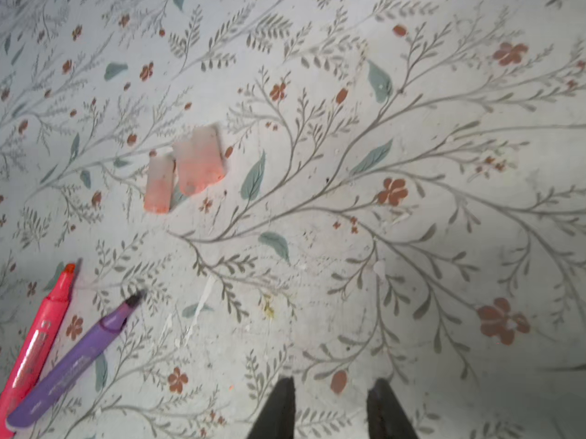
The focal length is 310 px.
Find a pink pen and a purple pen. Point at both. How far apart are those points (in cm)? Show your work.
Pink pen: pixel (49, 319), depth ≈ 22.3 cm
Purple pen: pixel (107, 328), depth ≈ 20.1 cm
Difference across the image ≈ 5.9 cm
Depth difference = 22.3 - 20.1 = 2.2 cm
Distance = √(difference across the image² + depth difference²) = √(5.9² + 2.2²) = 6.3 cm
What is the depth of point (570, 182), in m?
0.138
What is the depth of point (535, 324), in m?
0.130
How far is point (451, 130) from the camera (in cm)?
16.2
